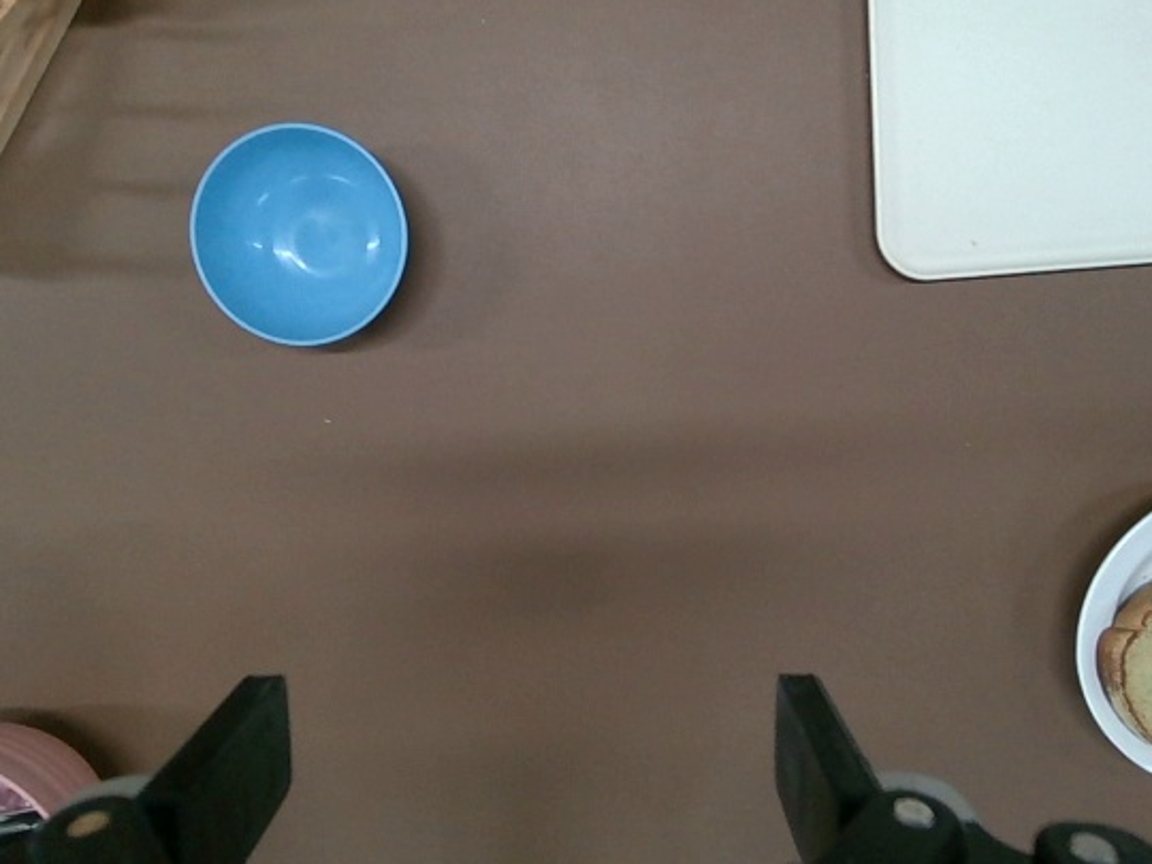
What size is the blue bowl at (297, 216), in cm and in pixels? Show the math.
Physical size ≈ 13.7 cm
Edges: (298, 124), (298, 344)
Size in pixels = 344 - 124 = 220 px
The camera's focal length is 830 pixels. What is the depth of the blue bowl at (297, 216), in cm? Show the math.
Distance = focal length * physical size / size in pixels = 830 * 13.7 / 220 = 51.7 cm
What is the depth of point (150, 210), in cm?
55.6
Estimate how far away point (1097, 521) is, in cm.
56.7
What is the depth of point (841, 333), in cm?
55.4
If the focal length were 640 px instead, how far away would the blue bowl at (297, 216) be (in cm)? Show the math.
Distance = focal length * physical size / size in pixels = 640 * 13.7 / 220 = 39.9 cm
